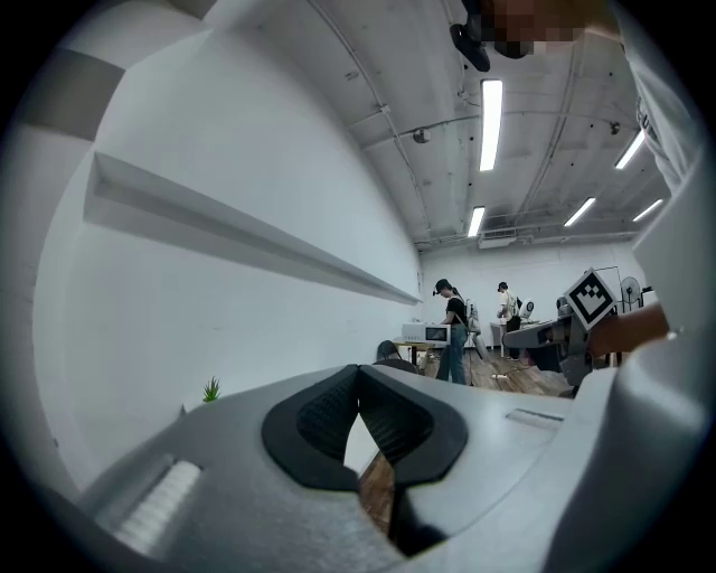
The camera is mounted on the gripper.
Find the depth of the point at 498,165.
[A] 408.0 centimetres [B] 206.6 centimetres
[B] 206.6 centimetres
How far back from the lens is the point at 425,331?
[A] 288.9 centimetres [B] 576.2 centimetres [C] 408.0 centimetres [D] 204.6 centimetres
[D] 204.6 centimetres
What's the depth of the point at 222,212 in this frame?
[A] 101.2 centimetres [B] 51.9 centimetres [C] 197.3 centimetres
[B] 51.9 centimetres
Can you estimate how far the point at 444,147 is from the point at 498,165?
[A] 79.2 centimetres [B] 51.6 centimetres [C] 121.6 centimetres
[C] 121.6 centimetres
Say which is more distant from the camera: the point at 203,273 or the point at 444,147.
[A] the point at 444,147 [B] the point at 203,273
[A] the point at 444,147
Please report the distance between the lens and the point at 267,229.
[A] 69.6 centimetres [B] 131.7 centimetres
[A] 69.6 centimetres
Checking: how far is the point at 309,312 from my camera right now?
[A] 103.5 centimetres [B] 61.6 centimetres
[A] 103.5 centimetres
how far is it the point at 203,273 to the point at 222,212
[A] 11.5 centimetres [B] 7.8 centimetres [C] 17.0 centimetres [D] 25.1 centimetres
[D] 25.1 centimetres
